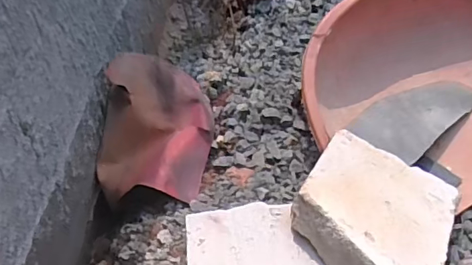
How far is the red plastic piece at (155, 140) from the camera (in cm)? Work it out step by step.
Opposite edges: (117, 55), (117, 207)
Actual span ≈ 28.5 cm
Span in pixels = 207 - 55 = 152 px
Focal length ≈ 500 px
Distance = focal length · actual span / span in pixels = 500 · 28.5 / 152 = 93.8 cm
